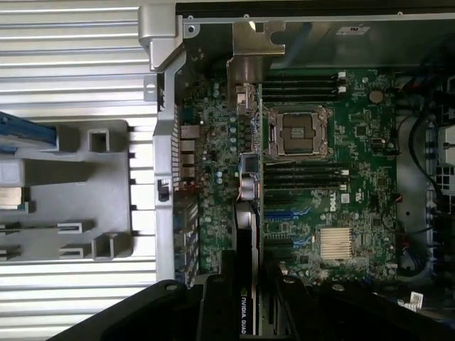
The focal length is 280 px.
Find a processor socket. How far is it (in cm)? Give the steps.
Location: (297, 134)
Edges: (269, 131), (326, 133)
Apparent span = √((326 - 269)² + (133 - 131)²) = 57 px
Physical span ≈ 8.2 cm
Depth = focal length × physical span / apparent span = 280 × 8.2 / 57 = 40.3 cm
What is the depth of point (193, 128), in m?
0.370
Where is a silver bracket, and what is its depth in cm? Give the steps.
Location: (160, 26)
Edges: (138, 38), (183, 38)
Apparent span = 183 - 138 = 45 px
Physical span ≈ 4.1 cm
Depth = focal length × physical span / apparent span = 280 × 4.1 / 45 = 25.5 cm
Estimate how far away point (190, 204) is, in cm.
32.4
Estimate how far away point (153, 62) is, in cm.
25.5
